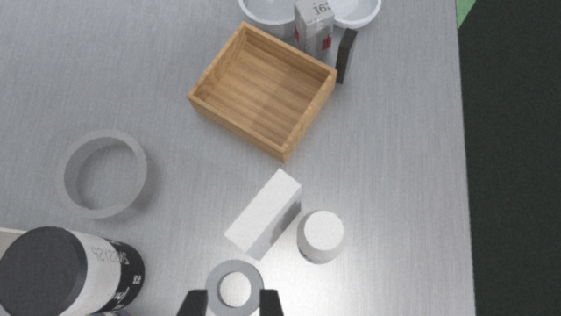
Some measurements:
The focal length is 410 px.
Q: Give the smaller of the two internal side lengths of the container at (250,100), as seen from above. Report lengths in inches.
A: 4
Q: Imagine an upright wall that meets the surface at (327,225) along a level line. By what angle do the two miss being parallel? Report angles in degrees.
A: 90
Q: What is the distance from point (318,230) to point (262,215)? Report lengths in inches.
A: 2
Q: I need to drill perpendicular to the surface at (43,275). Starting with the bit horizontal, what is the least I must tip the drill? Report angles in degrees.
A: 90
